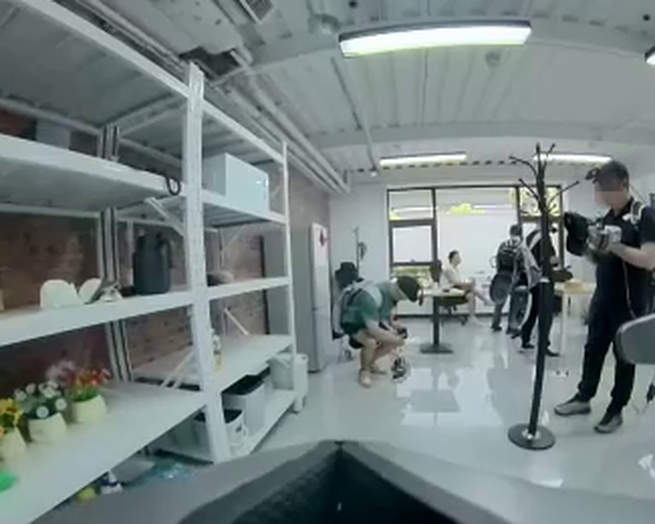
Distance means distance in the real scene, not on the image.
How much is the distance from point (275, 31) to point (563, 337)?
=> about 13.0 ft
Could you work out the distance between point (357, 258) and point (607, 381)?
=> about 12.3 ft
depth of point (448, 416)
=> about 5.9 ft
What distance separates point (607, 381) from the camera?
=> about 6.2 ft
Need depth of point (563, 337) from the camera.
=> about 9.1 ft
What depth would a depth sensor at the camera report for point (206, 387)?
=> about 3.6 ft
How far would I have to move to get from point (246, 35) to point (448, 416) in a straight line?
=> about 10.0 ft
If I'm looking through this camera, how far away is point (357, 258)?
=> about 16.2 ft
